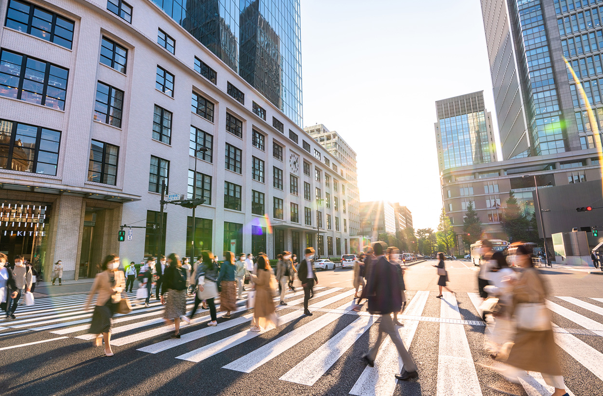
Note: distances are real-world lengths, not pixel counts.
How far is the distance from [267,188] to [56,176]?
22.6 meters

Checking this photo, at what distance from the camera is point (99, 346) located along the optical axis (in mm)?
5907

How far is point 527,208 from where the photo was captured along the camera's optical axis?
70880 mm

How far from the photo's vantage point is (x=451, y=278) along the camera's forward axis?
20.8m

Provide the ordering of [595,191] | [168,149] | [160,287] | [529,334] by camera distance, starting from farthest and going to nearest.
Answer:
[595,191], [168,149], [160,287], [529,334]

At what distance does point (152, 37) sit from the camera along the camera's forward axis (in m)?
24.7

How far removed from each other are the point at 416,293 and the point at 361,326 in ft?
23.5

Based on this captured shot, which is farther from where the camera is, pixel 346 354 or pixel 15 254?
pixel 15 254

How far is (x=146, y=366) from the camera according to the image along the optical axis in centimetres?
477

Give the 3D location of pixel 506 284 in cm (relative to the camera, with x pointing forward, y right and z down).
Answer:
(409, 287, 121)

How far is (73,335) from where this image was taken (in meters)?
6.85

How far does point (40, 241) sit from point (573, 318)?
26771mm

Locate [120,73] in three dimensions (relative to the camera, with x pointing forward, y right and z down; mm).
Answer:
(22381, -13661, -9383)

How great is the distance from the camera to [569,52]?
6977cm

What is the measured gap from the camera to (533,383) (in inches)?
161

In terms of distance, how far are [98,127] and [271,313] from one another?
20643mm

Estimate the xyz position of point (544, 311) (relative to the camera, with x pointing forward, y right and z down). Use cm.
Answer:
(355, 295, 138)

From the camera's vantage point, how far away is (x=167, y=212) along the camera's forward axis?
24.4 metres

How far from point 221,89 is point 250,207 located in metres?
13.3

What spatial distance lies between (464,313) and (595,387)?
508cm

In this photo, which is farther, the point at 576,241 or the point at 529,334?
the point at 576,241

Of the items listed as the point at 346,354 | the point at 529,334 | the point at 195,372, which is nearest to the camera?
the point at 529,334
